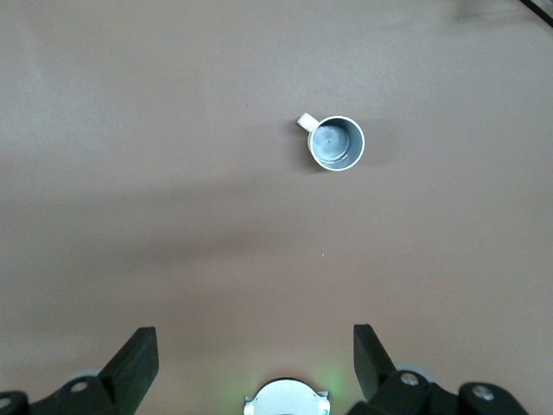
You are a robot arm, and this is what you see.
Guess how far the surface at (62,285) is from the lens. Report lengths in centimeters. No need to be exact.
67 centimeters
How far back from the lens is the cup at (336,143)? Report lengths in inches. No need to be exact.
23 inches
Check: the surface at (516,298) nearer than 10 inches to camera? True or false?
false
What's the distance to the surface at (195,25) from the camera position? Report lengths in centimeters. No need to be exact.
55 centimeters
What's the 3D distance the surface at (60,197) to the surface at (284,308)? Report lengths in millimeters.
483 millimeters
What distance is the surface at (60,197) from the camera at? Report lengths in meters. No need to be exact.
0.63 meters
